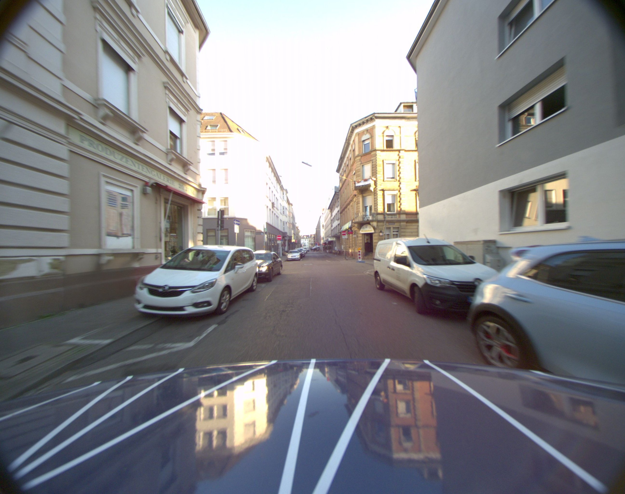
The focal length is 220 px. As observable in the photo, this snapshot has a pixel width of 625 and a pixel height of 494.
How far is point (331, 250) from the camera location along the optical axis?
62105mm

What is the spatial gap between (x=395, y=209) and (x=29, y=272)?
26.3 meters

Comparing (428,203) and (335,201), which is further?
(335,201)

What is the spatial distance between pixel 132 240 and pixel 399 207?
24.5m

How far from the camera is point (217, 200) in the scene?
24985 millimetres

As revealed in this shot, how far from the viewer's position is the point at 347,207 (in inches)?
1396

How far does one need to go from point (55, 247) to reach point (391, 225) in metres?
25.3

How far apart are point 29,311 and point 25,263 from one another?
3.20 feet

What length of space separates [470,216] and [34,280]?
479 inches

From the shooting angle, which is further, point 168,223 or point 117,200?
point 168,223

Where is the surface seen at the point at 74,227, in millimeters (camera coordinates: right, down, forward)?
(-6019, -552, 5521)

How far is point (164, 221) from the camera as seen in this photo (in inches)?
335

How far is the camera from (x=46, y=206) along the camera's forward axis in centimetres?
476

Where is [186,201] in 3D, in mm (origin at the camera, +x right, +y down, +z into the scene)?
(-5888, -2233, 10135)

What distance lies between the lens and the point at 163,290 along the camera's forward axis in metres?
4.48

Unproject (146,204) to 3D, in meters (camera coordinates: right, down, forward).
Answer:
(-6.06, -1.61, 7.92)

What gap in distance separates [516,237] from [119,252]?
38.9 ft

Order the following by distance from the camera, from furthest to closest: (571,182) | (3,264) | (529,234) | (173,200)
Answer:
(173,200), (529,234), (571,182), (3,264)

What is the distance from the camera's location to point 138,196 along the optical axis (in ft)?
24.8

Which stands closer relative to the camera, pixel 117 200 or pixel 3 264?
pixel 3 264

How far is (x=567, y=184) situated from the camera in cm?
493

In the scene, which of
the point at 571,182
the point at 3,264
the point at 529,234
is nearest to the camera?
the point at 3,264

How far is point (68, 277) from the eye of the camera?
5.26 meters
